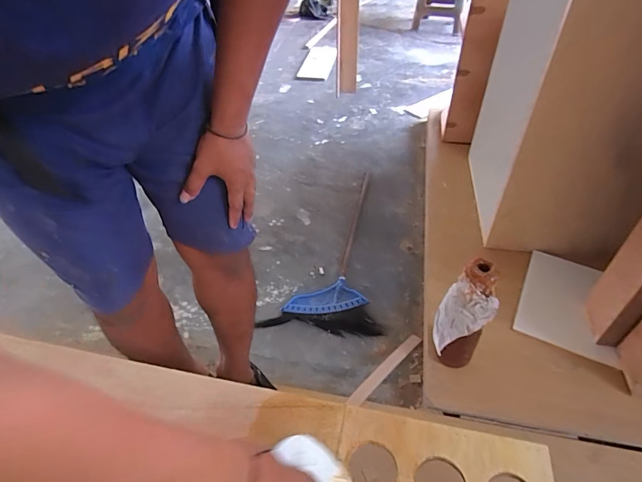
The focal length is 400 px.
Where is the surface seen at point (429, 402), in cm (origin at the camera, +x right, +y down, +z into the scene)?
(25.0, 37.4, 93.3)

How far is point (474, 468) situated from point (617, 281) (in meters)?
0.678

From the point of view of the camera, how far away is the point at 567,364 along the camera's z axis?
3.040ft

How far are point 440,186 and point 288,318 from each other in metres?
0.755

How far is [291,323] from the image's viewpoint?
1.149 metres

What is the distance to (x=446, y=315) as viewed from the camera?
85.7 cm

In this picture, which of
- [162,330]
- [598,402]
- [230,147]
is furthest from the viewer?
[598,402]

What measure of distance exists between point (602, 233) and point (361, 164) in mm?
905

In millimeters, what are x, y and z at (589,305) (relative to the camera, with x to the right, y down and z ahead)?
(669, 161, 1022)

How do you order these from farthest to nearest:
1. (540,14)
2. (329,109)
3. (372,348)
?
(329,109), (540,14), (372,348)

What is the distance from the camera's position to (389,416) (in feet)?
1.848

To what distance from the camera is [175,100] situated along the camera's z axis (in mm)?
497

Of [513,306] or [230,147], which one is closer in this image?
[230,147]

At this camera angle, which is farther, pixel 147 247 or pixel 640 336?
pixel 640 336

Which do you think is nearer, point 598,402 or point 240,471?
point 240,471

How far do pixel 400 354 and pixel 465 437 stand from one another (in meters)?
0.507

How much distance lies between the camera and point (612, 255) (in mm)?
1016

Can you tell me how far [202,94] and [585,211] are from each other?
105.2 cm

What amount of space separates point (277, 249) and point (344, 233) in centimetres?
24.0

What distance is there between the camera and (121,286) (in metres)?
0.546

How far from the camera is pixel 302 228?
1437mm

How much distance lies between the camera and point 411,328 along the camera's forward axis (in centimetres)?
112.0

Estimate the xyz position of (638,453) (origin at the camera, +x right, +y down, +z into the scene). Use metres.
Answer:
(0.607, 0.406, 0.780)
